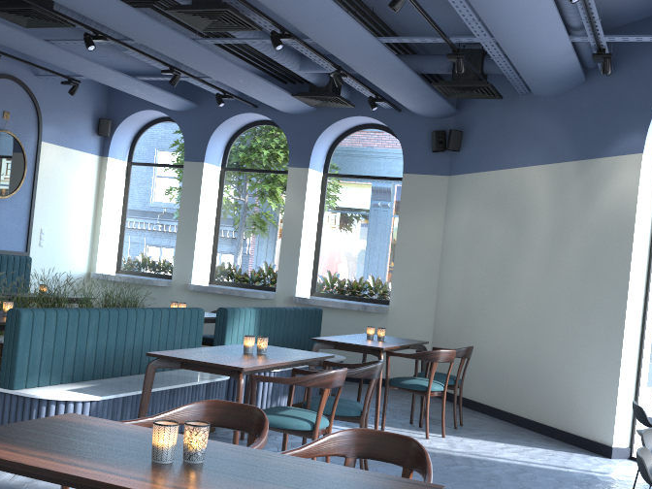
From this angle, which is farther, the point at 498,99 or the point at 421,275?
the point at 421,275

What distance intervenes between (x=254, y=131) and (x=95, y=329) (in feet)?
21.9

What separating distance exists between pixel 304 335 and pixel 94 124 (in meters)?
5.15

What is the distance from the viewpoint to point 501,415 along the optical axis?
899 centimetres

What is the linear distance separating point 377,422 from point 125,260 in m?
6.60

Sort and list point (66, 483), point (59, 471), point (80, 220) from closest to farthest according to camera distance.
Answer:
point (59, 471) < point (66, 483) < point (80, 220)

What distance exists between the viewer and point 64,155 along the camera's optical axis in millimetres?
11848

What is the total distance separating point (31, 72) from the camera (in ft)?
36.6

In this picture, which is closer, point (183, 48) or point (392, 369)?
point (183, 48)

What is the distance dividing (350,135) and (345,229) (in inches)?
50.2

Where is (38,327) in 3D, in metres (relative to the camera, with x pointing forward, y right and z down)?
(5.42, -1.81, 0.52)

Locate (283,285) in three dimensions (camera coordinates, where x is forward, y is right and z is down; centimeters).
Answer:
(1134, -56, 54)

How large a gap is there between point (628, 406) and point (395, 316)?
12.2 feet

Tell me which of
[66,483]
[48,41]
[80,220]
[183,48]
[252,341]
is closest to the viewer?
[66,483]

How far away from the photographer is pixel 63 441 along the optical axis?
2729mm

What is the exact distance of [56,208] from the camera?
11.8 m

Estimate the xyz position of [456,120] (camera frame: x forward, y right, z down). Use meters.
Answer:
(10.55, 1.60, -1.51)

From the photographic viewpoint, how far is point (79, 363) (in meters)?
5.81

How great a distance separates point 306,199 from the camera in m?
11.3

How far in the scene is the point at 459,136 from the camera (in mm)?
10344

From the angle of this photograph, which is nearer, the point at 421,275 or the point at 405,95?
the point at 405,95

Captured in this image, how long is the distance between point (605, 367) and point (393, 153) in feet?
15.4

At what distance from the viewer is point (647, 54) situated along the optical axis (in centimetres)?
760
